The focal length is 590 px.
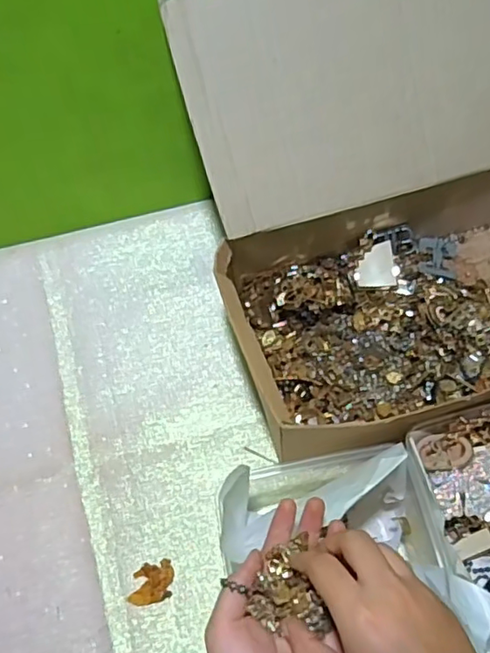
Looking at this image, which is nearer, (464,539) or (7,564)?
(464,539)

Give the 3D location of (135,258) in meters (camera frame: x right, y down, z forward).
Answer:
(-0.115, -0.070, 0.660)

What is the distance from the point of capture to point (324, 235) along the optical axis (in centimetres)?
56.9

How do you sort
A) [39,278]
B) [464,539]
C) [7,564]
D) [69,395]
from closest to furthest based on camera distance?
[464,539] → [7,564] → [69,395] → [39,278]

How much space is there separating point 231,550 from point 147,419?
19.2cm

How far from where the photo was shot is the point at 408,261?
24.46 inches

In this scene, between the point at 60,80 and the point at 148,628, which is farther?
the point at 60,80

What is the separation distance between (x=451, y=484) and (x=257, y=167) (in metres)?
0.313

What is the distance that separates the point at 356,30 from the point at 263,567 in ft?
1.440

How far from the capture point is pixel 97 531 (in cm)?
51.3

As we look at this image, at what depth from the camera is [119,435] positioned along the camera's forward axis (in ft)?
1.824

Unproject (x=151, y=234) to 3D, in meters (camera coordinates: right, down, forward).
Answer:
(-0.099, -0.097, 0.670)

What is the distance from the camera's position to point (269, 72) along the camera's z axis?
0.526 m

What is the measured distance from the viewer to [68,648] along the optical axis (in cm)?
46.4

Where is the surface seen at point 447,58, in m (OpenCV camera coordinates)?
(0.177, -0.230, 0.531)

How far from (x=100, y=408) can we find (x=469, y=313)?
366 mm

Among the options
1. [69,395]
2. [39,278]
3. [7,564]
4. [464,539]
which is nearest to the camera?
[464,539]

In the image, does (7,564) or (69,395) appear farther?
(69,395)

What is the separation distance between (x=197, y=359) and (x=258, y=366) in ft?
0.437

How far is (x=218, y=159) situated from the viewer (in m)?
0.521

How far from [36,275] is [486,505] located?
499mm

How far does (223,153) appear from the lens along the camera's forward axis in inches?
20.55

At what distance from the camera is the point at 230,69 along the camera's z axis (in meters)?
0.521
